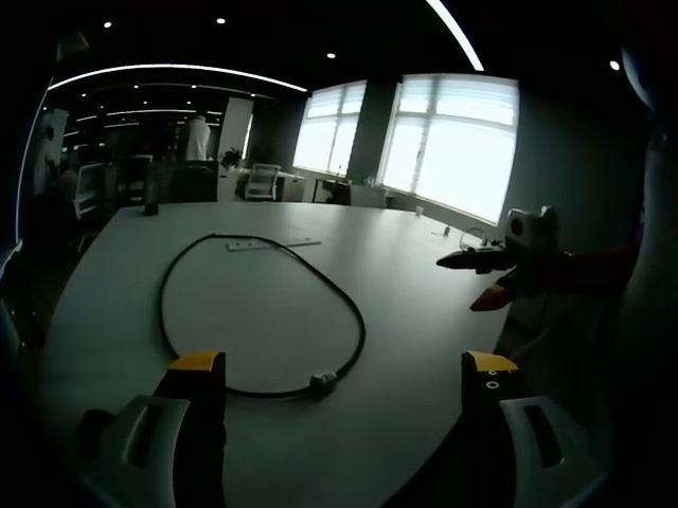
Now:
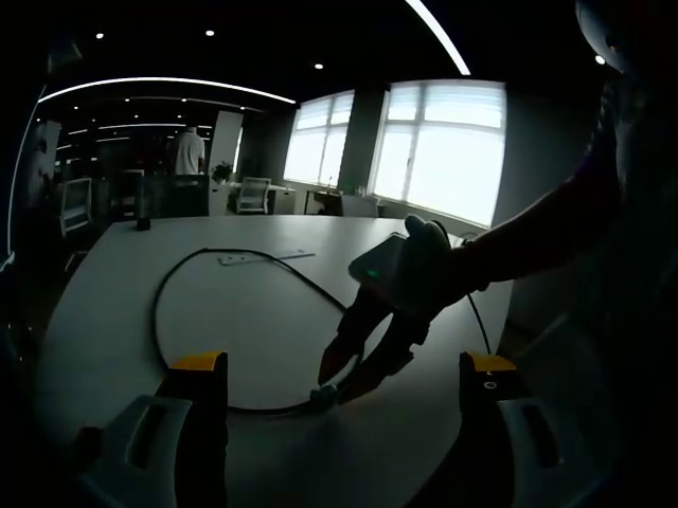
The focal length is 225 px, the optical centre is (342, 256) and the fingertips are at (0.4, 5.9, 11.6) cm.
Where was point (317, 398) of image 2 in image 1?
[316, 384]
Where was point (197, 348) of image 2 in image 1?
[202, 336]
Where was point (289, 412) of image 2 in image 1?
[290, 396]
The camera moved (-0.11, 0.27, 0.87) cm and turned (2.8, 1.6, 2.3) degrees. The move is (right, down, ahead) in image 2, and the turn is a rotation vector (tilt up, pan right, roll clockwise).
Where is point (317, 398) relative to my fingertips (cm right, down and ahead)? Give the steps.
Match in image 1: (316, 384)
Lens distortion: too large to triangulate
Estimated depth ≈ 20.8 cm
Right of the camera ≈ -2.8 cm
Down from the camera ≈ 15.5 cm
Offset = (right, down, depth) − fingertips = (-2.8, 15.5, 20.8) − (0.4, 5.9, 11.6) = (-3.2, 9.6, 9.2) cm
Between the fingers? no
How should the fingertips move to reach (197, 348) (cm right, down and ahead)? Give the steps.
Match in image 1: (202, 336)
Lens distortion: too large to triangulate
Estimated depth ≈ 24.3 cm
Right of the camera ≈ -20.0 cm
Down from the camera ≈ 12.8 cm
Offset = (right, down, depth) − fingertips = (-20.0, 12.8, 24.3) − (0.4, 5.9, 11.6) = (-20.4, 6.9, 12.7) cm
Between the fingers? no
